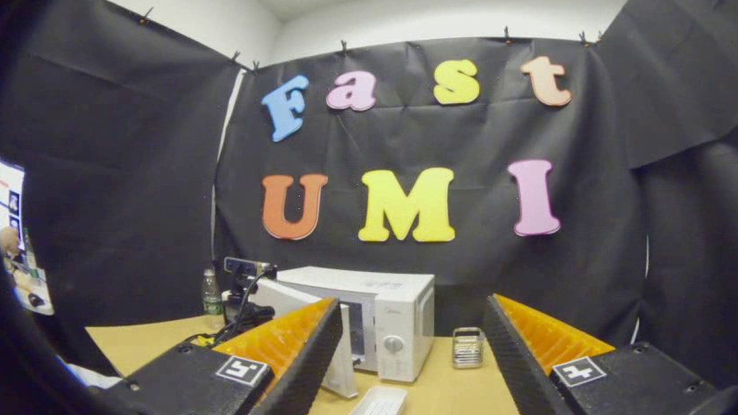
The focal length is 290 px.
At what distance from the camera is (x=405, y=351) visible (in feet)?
1.686

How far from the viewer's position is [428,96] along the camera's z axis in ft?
3.613

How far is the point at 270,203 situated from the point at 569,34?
1737mm

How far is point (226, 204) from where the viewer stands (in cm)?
119.8

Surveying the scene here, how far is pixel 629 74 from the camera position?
2.064 ft

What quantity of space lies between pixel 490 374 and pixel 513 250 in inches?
20.08

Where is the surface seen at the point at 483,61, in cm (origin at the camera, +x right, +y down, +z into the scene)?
(49.5, -73.8, 104.0)

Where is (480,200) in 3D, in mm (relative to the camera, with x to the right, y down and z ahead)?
(395, -25, 955)

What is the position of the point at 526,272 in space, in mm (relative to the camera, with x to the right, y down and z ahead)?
(538, 267, 857)

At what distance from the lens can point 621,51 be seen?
2.077 ft

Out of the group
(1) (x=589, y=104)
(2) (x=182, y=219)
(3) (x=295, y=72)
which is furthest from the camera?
(3) (x=295, y=72)

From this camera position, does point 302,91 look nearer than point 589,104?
No

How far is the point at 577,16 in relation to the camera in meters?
0.898

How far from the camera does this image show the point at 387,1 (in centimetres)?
152.8

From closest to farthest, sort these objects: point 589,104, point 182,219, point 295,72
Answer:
1. point 589,104
2. point 182,219
3. point 295,72

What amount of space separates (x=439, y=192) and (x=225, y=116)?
46.79 inches

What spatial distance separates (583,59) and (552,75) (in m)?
0.216

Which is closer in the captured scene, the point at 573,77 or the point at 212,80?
the point at 573,77

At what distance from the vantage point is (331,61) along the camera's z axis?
1.284m

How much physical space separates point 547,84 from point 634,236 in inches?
30.88

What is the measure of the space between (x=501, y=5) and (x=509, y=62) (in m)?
0.638

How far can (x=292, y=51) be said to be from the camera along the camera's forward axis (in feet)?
5.641
